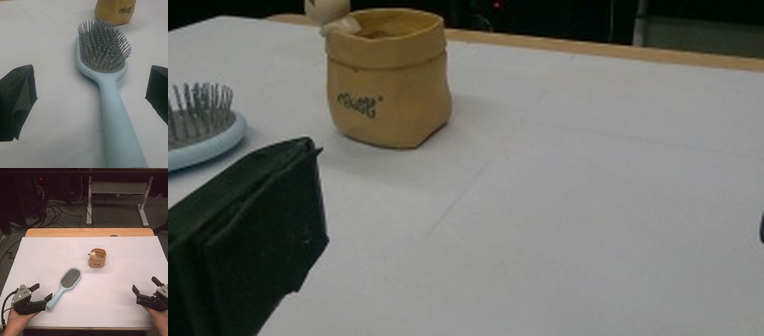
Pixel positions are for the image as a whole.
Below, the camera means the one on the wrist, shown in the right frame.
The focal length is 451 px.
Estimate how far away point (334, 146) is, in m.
0.31
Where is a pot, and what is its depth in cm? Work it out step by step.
Position in the image: (388, 80)
Edge pixels: (327, 81), (445, 76)
Span in the image = sqrt((445 - 327)^2 + (81 - 76)^2) = 118 px
True span: about 7.8 cm
Depth = focal length * true span / span in the image = 451 * 7.8 / 118 = 29.8 cm
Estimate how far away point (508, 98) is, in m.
0.37
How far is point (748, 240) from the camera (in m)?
0.22
